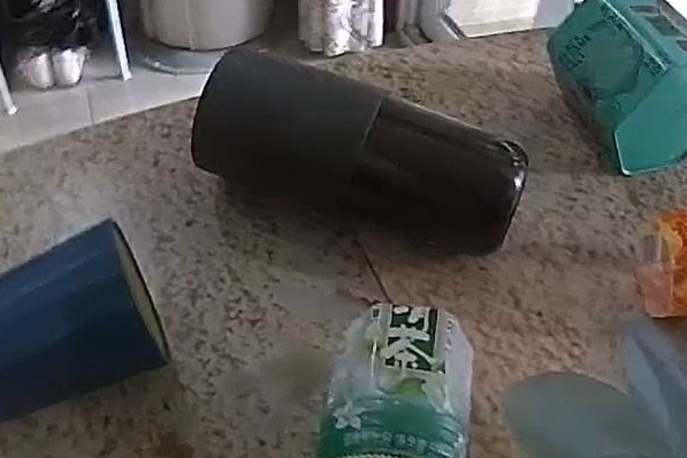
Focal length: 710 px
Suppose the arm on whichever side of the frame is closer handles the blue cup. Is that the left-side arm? Yes
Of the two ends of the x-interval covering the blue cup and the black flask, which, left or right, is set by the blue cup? Left
